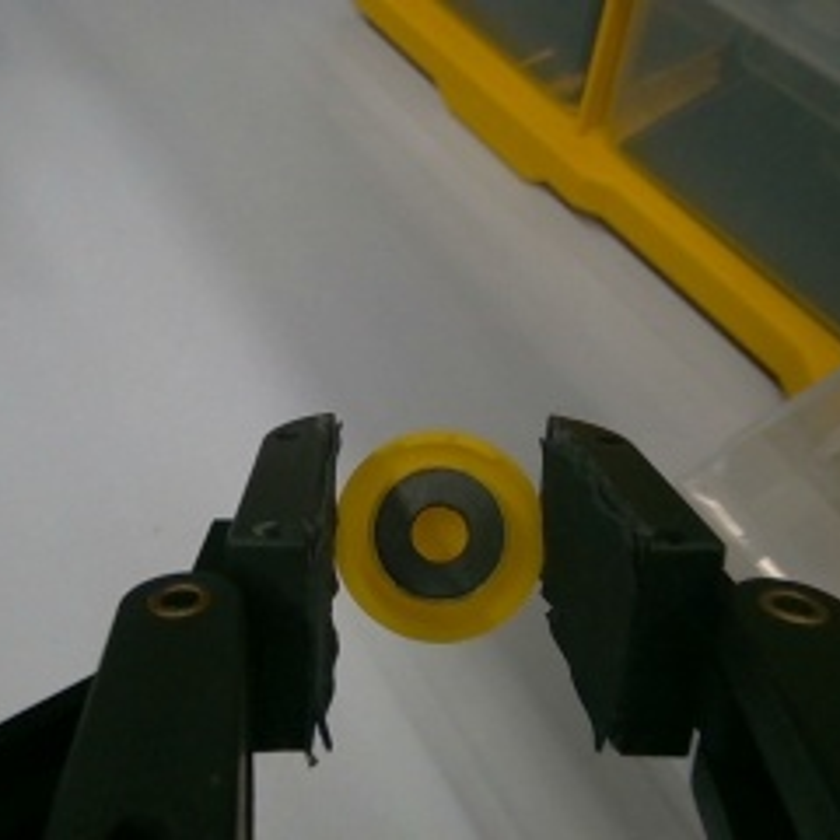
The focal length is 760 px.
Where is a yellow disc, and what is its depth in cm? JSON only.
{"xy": [453, 617], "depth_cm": 8.9}
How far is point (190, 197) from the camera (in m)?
0.277
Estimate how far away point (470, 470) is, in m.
0.090
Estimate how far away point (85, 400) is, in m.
0.238
